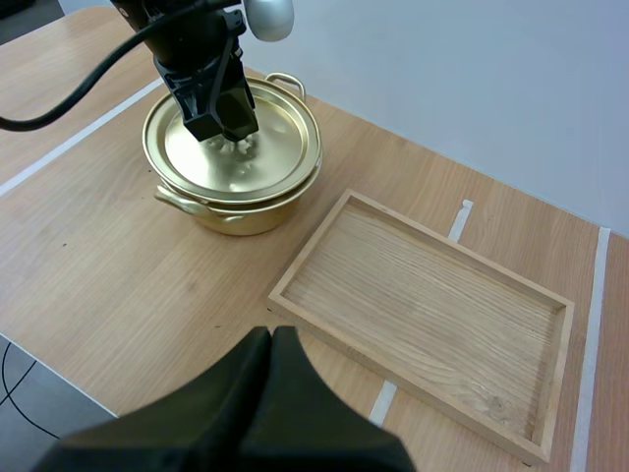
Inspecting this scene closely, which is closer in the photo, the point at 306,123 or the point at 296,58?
the point at 306,123

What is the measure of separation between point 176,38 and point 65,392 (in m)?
0.954

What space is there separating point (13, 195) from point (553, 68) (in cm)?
56.9

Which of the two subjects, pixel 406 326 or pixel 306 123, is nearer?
pixel 406 326

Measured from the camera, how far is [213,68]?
274 millimetres

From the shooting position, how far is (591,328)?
389mm

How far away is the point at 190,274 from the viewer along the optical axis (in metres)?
0.374

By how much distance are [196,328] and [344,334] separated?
0.134 meters

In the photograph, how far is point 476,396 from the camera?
33.2cm

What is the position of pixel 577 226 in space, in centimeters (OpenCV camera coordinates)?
(31.8, -1.5, 46.4)

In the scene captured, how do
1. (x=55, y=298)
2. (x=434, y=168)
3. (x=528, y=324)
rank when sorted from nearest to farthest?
1. (x=55, y=298)
2. (x=528, y=324)
3. (x=434, y=168)

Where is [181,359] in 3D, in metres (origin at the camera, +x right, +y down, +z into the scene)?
(-0.118, 0.104, 0.329)

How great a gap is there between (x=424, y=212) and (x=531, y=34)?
0.202m

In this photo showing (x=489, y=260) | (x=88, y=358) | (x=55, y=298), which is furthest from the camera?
(x=489, y=260)

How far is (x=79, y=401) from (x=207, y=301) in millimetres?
765

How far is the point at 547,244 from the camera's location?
44.5 centimetres

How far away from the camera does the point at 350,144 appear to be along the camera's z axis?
502 mm

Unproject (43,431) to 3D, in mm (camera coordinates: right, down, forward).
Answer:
(-612, 430, 847)

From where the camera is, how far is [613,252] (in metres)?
0.449

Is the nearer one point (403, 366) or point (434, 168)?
point (403, 366)

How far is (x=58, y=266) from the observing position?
0.363 metres

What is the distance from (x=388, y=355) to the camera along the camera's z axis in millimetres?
344

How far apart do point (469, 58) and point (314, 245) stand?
259 mm
